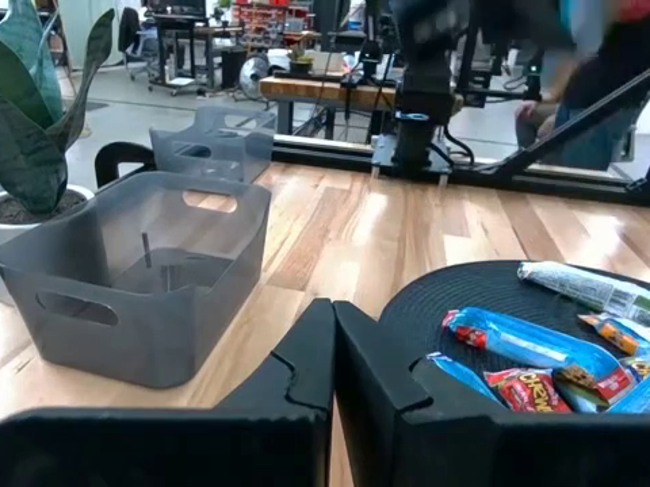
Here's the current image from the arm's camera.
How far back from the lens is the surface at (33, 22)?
Roughly 32.3 centimeters.
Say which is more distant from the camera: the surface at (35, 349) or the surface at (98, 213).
The surface at (98, 213) is further.
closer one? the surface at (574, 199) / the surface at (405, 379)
the surface at (405, 379)
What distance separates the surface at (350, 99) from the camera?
I'd say 173.5 centimeters.
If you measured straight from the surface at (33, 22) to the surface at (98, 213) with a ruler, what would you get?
I'd say 15.4 centimeters.
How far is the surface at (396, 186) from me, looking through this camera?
The camera is 69.8 centimeters from the surface at (396, 186).
